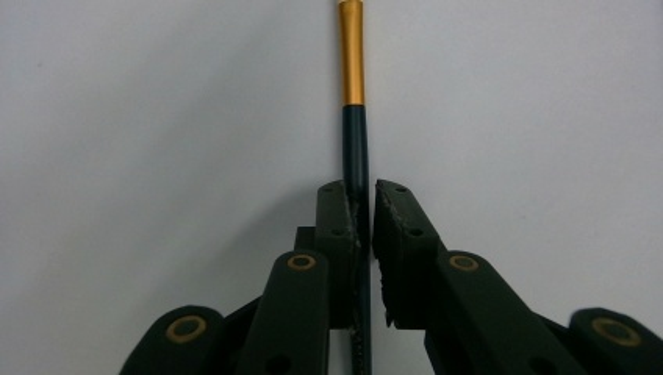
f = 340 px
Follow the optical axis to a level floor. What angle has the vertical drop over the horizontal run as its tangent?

85 deg

